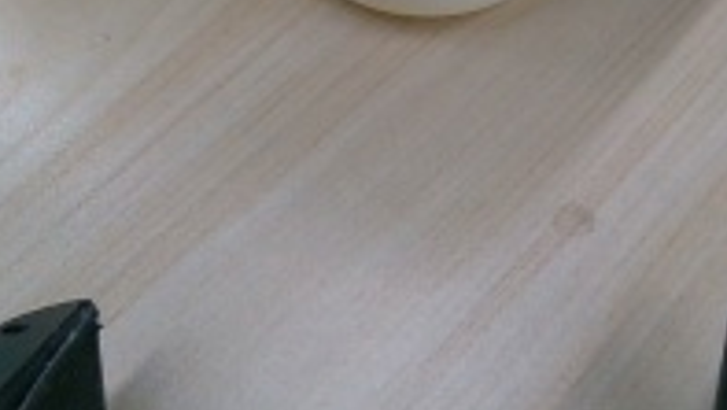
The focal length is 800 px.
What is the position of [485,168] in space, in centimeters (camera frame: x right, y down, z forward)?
(1.9, -0.5, 12.9)

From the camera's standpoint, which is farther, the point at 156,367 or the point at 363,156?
the point at 363,156

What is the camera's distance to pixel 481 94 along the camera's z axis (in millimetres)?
138

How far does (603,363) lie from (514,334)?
13mm

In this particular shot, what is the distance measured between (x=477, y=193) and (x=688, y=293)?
3.4 cm

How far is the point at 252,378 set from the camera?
107mm

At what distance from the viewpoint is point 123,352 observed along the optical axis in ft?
0.36

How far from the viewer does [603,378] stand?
10.9cm

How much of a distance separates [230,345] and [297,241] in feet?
0.06

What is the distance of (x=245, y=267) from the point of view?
4.61 inches

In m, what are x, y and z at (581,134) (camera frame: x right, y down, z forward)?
(0.035, -0.011, 0.134)

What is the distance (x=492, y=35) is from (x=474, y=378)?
0.07 metres

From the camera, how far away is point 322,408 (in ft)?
0.34

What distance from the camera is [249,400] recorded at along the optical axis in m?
0.10

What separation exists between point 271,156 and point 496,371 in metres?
0.05

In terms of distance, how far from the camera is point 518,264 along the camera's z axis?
0.12 m

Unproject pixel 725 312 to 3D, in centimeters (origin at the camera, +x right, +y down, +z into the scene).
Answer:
(5.2, 1.6, 11.6)

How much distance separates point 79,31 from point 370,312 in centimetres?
7.5

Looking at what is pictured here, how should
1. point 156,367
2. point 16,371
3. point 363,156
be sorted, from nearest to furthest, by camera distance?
point 16,371 → point 156,367 → point 363,156

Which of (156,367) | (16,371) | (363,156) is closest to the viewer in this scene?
(16,371)

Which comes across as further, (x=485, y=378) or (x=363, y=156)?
(x=363, y=156)

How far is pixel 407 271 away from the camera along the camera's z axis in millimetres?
118
